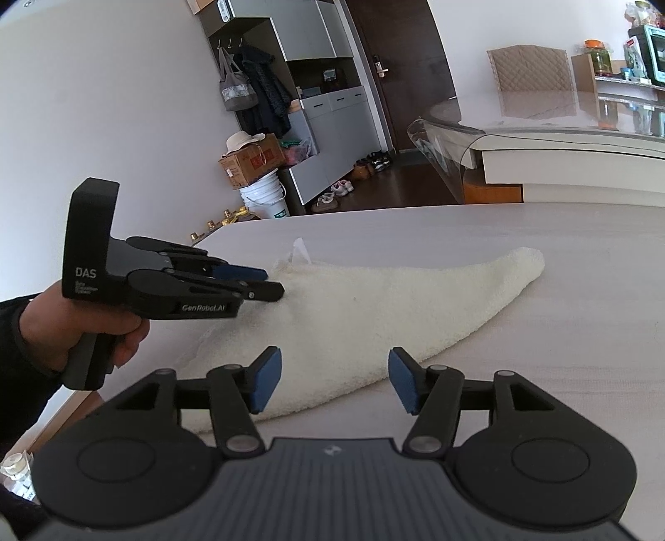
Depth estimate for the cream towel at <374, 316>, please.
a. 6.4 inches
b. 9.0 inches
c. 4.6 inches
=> b. 9.0 inches
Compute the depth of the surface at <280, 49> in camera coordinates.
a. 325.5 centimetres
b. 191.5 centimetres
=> b. 191.5 centimetres
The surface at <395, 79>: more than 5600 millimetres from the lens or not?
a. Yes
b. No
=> b. No
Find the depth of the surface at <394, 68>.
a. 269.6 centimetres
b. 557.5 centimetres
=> a. 269.6 centimetres
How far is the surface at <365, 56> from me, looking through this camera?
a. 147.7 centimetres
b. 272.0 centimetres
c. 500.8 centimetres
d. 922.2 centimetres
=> b. 272.0 centimetres
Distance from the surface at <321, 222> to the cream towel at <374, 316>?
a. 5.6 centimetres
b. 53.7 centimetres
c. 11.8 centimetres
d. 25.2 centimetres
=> d. 25.2 centimetres
